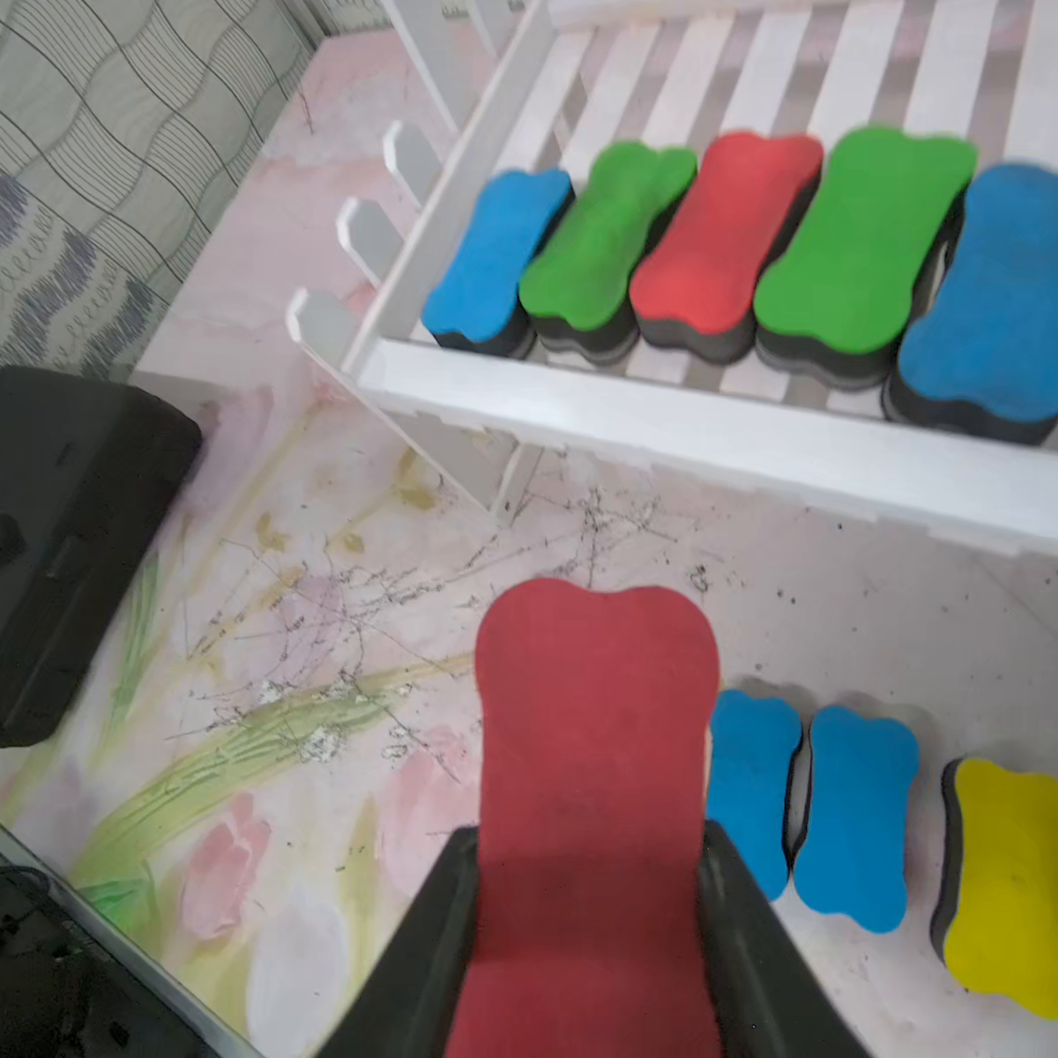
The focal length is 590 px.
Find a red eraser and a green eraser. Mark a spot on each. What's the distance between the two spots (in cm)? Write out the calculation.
Red eraser: pixel (737, 218), depth ~ 17.7 cm
Green eraser: pixel (572, 292), depth ~ 18.8 cm
Offset in the image plane ~ 5.2 cm
Depth offset = 18.8 - 17.7 = 1.1 cm
Total distance = sqrt(offset in the image plane**2 + depth offset**2) = sqrt(5.2**2 + 1.1**2) = 5.3 cm
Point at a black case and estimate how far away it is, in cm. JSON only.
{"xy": [85, 450], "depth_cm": 39.5}
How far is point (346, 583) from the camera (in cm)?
36.9
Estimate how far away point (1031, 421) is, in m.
0.13
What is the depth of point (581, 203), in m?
0.20
